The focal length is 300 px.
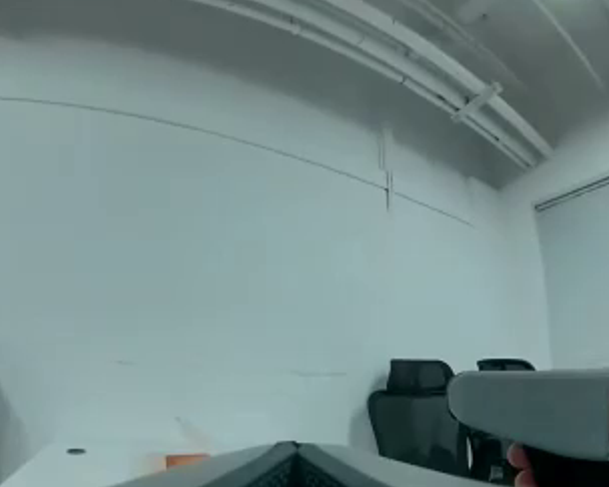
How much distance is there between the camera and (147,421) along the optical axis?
2.950 feet

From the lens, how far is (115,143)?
3.994 feet

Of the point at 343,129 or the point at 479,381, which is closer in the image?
the point at 479,381

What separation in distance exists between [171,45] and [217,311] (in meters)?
1.534

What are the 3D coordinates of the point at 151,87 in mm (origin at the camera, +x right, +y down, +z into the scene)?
(-760, -816, 1395)

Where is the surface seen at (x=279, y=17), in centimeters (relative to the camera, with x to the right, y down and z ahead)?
(-12.3, -119.7, 144.6)

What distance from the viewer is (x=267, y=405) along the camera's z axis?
1.111m

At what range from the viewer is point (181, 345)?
1.059 metres

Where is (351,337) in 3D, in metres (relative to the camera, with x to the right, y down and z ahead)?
(0.231, 0.451, 1.398)

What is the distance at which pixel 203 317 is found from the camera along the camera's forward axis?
3.723ft

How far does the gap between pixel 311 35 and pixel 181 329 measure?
160.8cm

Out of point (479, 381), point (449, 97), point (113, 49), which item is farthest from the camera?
point (449, 97)

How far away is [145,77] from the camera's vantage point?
1.402 metres

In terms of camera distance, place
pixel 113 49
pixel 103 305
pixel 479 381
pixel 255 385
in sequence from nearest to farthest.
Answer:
pixel 479 381, pixel 103 305, pixel 255 385, pixel 113 49

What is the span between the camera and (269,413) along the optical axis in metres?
1.102

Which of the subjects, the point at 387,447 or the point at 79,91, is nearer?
the point at 387,447

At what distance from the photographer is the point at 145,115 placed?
4.356 ft

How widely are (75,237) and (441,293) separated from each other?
1953mm

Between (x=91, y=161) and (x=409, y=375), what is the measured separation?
1.730 metres

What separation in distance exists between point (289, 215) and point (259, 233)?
191 millimetres

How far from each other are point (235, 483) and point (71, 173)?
4.746ft

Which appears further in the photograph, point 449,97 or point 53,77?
point 449,97

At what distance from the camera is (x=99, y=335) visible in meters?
0.941
